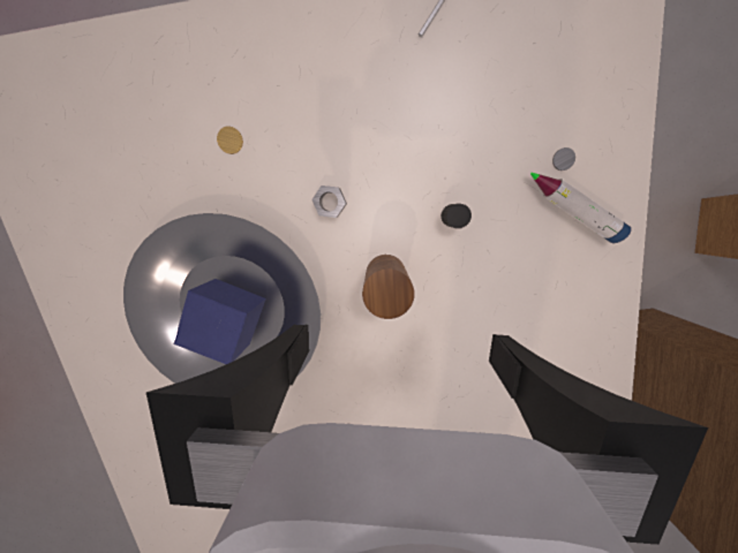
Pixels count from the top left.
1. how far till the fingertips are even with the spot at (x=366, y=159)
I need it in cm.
12.8
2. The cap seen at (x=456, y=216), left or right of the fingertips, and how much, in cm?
right by 5.0
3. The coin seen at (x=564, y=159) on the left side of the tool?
No.
